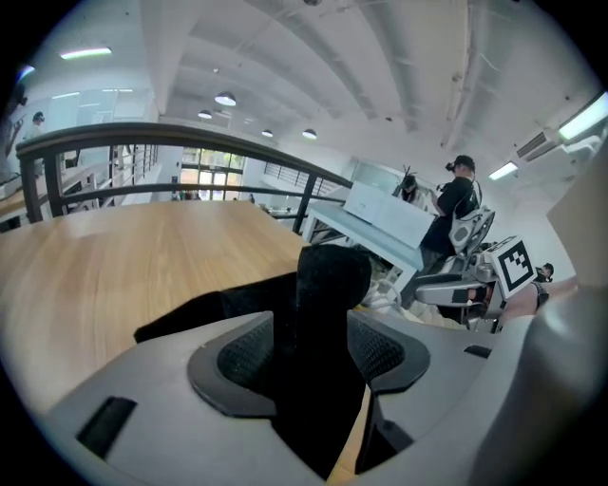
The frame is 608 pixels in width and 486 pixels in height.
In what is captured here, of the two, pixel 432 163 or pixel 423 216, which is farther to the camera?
pixel 432 163

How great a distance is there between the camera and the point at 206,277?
209mm

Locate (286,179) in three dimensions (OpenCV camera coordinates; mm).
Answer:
(-1178, -3201, 7183)

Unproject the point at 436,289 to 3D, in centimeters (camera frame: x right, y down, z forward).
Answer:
(18.9, 7.4, 16.5)

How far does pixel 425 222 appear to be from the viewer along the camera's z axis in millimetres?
804

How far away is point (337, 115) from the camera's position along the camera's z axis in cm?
471.6

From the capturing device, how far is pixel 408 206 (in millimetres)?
851

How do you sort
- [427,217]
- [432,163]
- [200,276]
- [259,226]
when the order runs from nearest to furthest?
[200,276], [259,226], [427,217], [432,163]

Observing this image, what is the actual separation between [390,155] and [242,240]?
5.788 m

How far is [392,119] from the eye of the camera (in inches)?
139.84

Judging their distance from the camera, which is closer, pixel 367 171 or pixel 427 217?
pixel 427 217

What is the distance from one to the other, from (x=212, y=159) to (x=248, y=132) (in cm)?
217.8

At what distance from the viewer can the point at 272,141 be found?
22.791 feet

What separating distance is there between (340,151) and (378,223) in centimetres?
559.6

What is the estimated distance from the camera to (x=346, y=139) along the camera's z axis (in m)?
4.955

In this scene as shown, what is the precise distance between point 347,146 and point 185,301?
21.127 ft

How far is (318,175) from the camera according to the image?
1.054 meters

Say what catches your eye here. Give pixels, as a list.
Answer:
- bag (323, 284)
